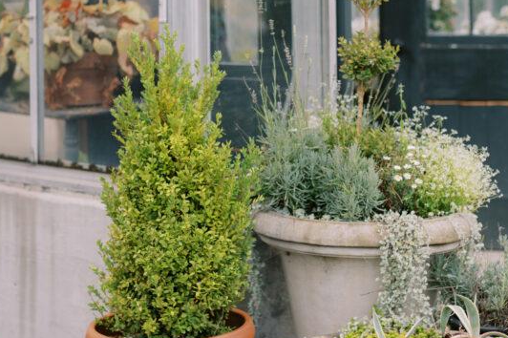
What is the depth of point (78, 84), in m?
5.379
